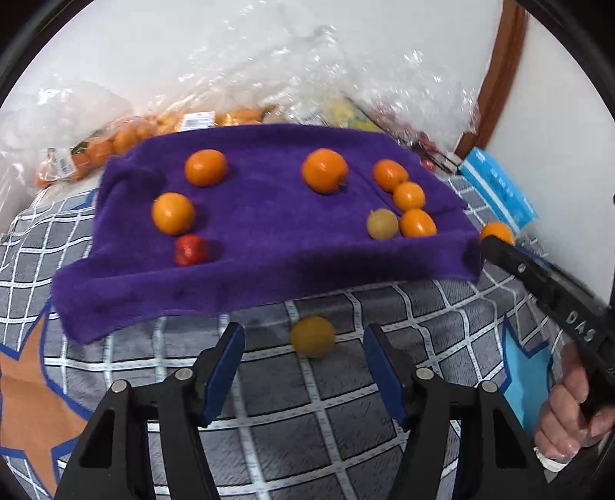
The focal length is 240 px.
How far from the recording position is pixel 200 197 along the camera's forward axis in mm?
198

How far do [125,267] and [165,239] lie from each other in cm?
4.6

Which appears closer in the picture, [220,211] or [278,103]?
[220,211]

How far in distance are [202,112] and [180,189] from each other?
0.14 meters

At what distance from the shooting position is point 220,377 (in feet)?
0.25

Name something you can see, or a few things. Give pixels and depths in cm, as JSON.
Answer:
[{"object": "brown-green fruit", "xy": [382, 224], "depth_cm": 18.5}, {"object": "purple towel", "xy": [265, 246], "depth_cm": 17.5}, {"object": "yellowish fruit", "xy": [312, 335], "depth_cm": 12.5}, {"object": "small red fruit", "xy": [190, 250], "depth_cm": 13.8}]

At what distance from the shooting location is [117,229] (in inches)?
5.13

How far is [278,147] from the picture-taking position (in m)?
0.26

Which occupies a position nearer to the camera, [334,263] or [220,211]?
[334,263]

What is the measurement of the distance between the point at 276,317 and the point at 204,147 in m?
0.21

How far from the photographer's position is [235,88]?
0.26 meters

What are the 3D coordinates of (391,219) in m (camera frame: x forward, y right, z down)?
(0.186, 0.073, -0.040)

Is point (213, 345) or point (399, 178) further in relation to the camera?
point (399, 178)

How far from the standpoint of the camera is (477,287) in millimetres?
183

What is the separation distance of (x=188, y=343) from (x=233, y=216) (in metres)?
0.11

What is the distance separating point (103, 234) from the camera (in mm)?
119

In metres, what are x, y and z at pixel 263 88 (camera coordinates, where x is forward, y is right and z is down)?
(0.271, -0.060, -0.262)

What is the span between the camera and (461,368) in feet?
0.45
